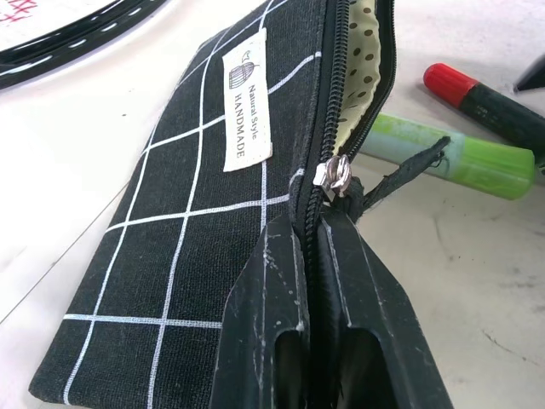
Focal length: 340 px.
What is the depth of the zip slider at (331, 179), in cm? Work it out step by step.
Actual size ≈ 1.0 cm
Opposite edges: (328, 194), (338, 156)
Size in the image = √((338 − 328)² + (194 − 156)²) = 39 px
Depth = focal length × actual size / size in the image = 340 × 1.0 / 39 = 8.7 cm
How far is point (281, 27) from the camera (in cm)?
14.4
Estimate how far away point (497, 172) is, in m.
0.160
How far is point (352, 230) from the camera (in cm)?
7.4
